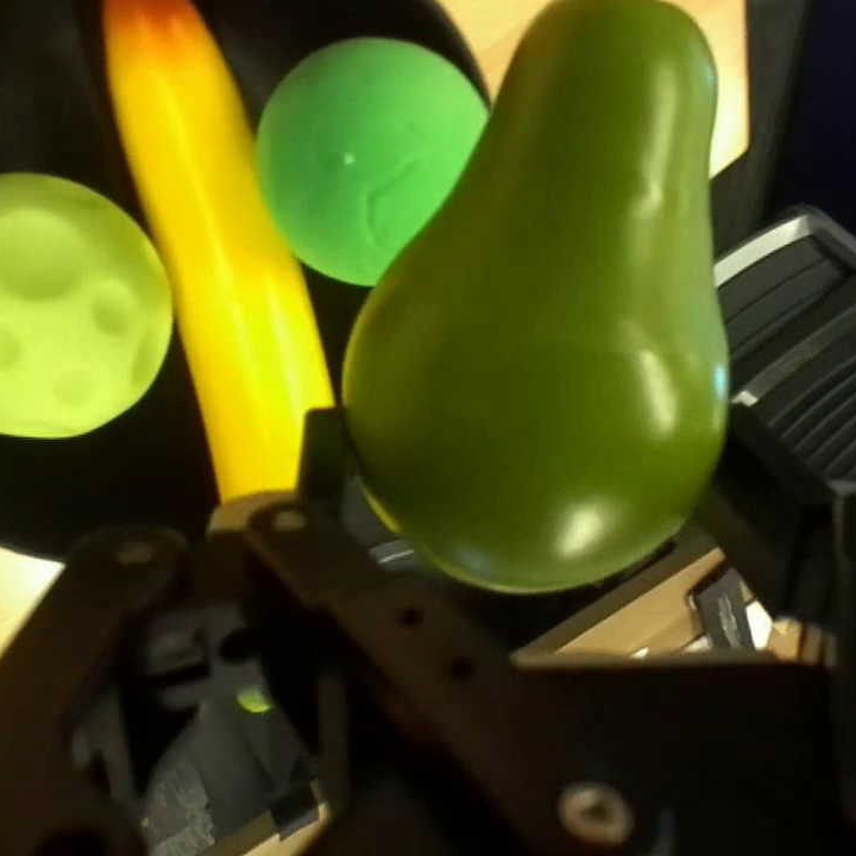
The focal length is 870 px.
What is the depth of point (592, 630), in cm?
102.6
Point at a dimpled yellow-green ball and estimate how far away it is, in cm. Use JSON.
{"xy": [26, 310], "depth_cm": 19.2}
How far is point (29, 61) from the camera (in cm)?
21.8
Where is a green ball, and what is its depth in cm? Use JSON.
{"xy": [359, 153], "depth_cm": 20.5}
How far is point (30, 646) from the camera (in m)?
0.10
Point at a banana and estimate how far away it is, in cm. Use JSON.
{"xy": [235, 260], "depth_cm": 22.5}
